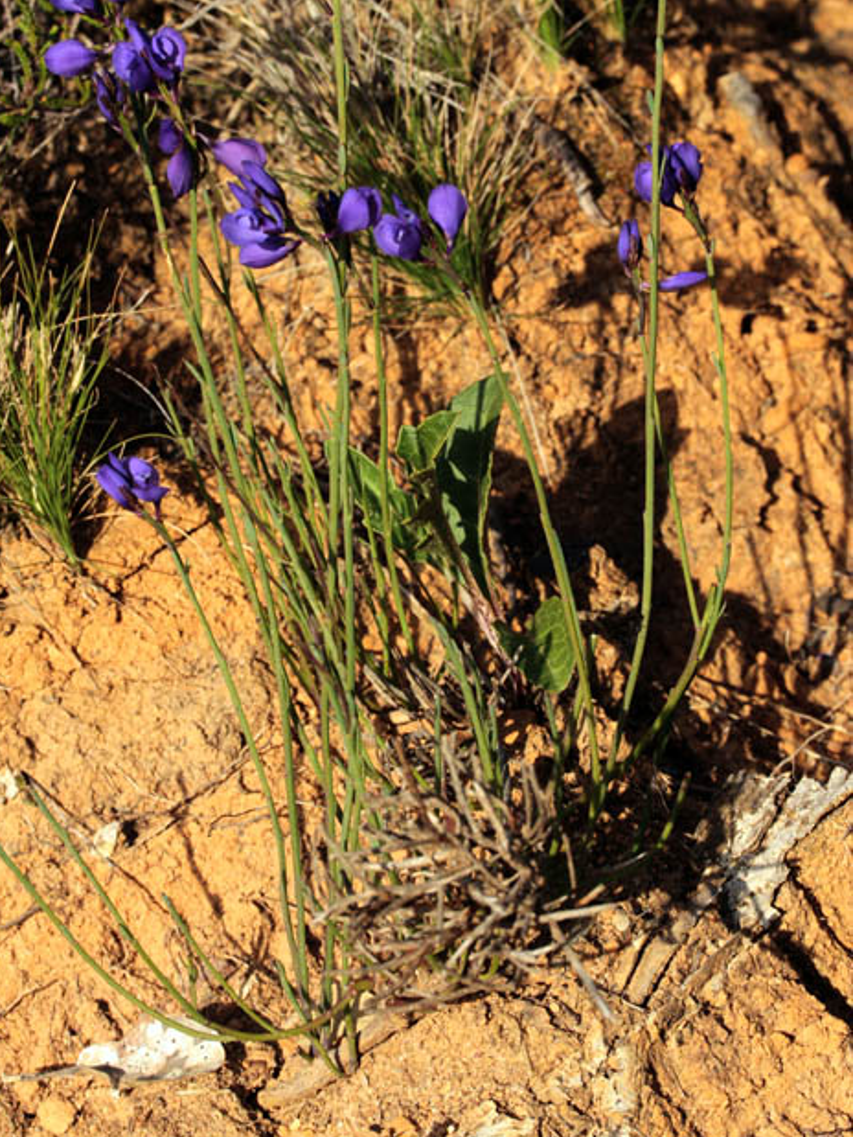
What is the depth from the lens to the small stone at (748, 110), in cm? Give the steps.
Opposite edges: (721, 75), (780, 154)
Real span across the line of sight ≈ 3.9 cm
Span in the image = √((780 - 721)² + (154 - 75)²) = 99 px
Focal length ≈ 3870 px
Distance = focal length × real span / span in the image = 3870 × 3.9 / 99 = 152.5 cm
